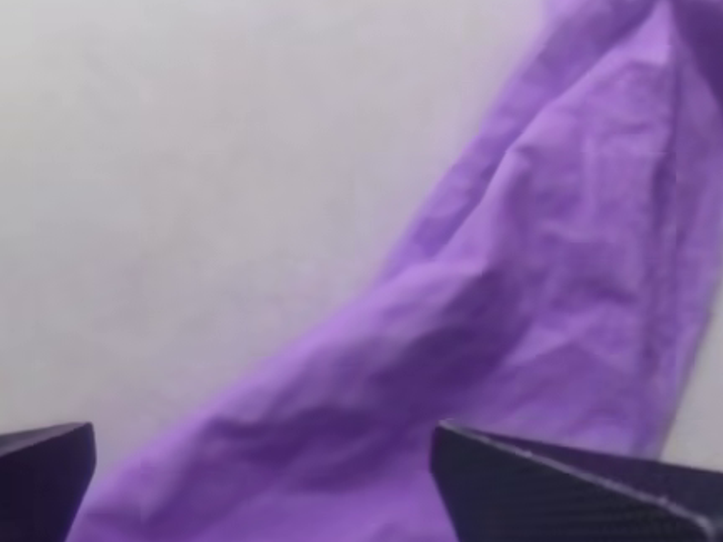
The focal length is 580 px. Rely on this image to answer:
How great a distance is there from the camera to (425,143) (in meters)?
0.175

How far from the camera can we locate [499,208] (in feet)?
0.504

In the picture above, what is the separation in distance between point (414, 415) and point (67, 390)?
3.34 inches

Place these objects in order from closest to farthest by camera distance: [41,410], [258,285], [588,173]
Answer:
1. [41,410]
2. [258,285]
3. [588,173]

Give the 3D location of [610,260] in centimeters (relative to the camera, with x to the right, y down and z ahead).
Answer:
(7.8, -0.4, 16.9)

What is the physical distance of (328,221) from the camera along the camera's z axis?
0.157 metres

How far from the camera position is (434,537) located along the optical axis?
13.9cm

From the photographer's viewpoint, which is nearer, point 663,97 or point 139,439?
point 139,439

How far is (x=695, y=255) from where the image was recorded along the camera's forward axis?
0.783 feet

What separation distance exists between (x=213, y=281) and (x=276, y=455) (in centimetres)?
4.6

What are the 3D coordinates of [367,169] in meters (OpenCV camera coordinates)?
(0.002, -0.029, 0.164)

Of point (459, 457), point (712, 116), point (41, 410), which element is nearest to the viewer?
point (459, 457)

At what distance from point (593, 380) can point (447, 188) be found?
7.4cm

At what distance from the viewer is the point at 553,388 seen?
160 mm

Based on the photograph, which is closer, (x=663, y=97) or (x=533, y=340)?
(x=533, y=340)

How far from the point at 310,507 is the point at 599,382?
9.6 centimetres

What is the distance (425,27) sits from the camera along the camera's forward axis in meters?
0.178

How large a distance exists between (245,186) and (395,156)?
0.048m

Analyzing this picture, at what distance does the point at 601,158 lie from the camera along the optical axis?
172 millimetres

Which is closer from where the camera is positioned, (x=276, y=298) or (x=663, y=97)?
(x=276, y=298)

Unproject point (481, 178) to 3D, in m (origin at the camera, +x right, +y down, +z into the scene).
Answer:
(0.038, -0.029, 0.177)

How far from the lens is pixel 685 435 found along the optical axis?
0.845 feet

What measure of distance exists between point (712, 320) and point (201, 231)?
0.268 meters
